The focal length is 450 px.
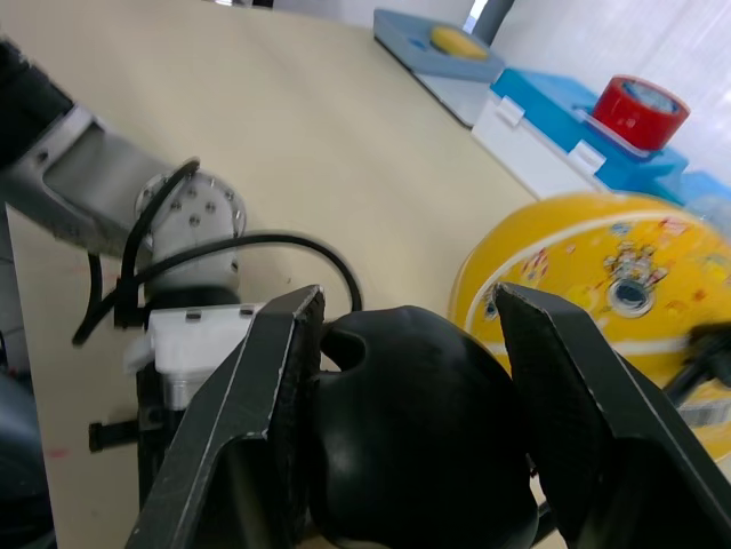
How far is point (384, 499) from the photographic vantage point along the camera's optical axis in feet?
0.215

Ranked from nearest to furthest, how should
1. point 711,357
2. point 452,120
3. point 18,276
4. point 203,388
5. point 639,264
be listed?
point 203,388 → point 711,357 → point 639,264 → point 18,276 → point 452,120

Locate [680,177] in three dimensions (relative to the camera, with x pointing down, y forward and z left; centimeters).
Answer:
(-10.8, 52.5, -37.8)

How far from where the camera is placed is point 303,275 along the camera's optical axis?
35.2 cm

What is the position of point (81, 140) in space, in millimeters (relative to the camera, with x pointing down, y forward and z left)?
(-65, 225, 145)

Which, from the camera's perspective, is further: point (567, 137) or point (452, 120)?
point (452, 120)

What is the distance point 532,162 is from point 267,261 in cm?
39.7

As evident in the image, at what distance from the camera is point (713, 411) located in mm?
200

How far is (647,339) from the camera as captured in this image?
0.657 ft

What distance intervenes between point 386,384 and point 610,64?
1003 millimetres

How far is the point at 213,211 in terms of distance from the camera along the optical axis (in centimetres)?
24.4

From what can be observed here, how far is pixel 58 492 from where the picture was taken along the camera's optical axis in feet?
0.679

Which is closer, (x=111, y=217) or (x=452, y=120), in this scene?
(x=111, y=217)

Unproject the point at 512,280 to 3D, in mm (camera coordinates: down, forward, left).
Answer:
(6, 233, -77)

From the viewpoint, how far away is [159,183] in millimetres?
245

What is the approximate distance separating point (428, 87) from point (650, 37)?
43.4 cm

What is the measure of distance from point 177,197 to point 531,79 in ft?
1.701

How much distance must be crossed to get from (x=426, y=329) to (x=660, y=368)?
6.69 inches

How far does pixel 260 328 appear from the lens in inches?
2.95

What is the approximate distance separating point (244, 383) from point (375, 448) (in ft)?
0.074

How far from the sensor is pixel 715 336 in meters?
0.181

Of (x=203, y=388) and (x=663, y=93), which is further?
(x=663, y=93)

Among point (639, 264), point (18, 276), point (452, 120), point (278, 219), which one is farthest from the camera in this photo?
point (452, 120)
